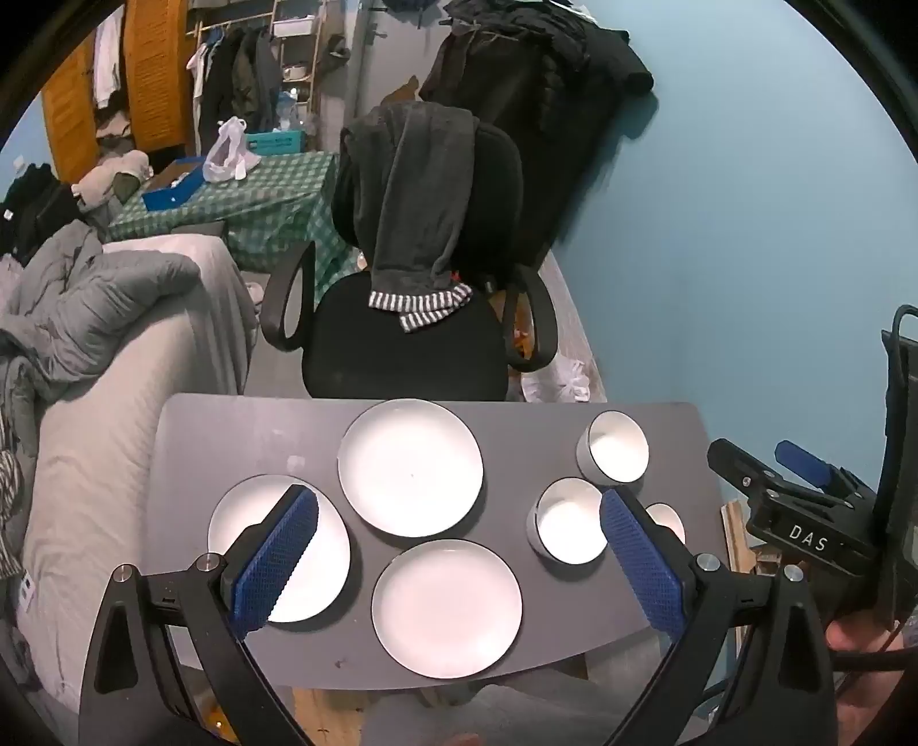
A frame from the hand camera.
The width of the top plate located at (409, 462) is 0.173 m.
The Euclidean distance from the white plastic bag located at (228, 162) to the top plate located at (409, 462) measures 1.563 m.
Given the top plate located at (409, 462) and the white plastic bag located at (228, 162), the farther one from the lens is the white plastic bag.
